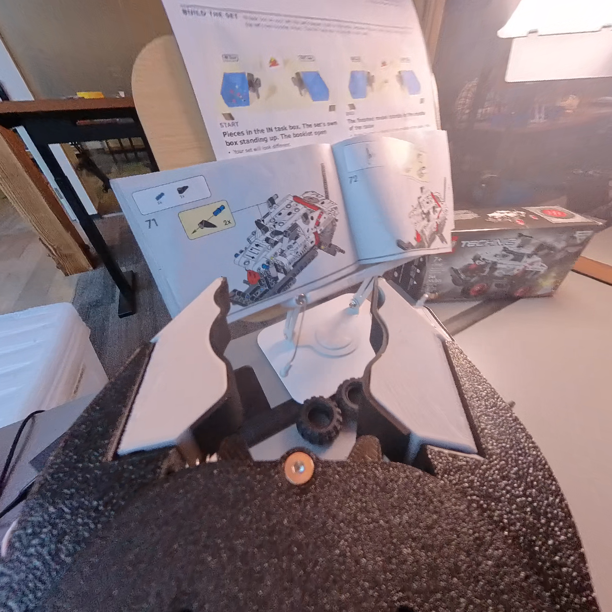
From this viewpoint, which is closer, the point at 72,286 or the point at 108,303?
the point at 108,303

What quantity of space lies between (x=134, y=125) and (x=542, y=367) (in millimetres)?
1590

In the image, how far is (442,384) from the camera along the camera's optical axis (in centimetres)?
7.5

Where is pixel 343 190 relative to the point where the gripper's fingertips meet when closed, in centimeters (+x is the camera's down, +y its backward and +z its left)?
(-10.7, -11.9, -3.9)

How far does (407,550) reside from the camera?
0.137 feet

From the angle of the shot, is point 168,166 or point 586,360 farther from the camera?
point 586,360

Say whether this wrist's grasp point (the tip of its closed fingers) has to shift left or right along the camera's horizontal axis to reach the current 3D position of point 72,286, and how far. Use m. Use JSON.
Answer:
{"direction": "left", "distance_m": 1.684}

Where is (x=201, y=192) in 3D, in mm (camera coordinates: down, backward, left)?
(-93, -210, 85)

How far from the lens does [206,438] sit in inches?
2.54

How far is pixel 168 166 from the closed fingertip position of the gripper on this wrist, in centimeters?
15.5

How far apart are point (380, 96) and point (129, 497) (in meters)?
0.370

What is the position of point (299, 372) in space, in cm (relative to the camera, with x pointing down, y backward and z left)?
(9.8, -38.1, 1.0)

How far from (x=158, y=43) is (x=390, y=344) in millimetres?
271

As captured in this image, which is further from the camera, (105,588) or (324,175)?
(324,175)

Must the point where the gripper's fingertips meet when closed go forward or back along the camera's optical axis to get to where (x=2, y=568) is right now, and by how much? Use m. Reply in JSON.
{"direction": "forward", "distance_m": 0.061}

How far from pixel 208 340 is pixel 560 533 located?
9.6 centimetres

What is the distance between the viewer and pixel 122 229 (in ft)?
8.804

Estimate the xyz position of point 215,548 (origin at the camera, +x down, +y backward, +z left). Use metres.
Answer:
(0.040, -0.042, 0.015)

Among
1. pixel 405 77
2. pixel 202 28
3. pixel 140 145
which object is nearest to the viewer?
pixel 202 28

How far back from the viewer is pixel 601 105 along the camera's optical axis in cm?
45.4

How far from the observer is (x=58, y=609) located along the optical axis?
0.120 ft

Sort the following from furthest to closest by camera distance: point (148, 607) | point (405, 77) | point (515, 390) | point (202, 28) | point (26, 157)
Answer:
1. point (26, 157)
2. point (515, 390)
3. point (405, 77)
4. point (202, 28)
5. point (148, 607)

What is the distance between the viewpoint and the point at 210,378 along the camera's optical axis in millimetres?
76

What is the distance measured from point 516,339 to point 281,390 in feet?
1.258

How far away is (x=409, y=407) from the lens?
6.8cm

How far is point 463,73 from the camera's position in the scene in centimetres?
43.6

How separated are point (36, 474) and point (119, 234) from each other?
293.9 cm
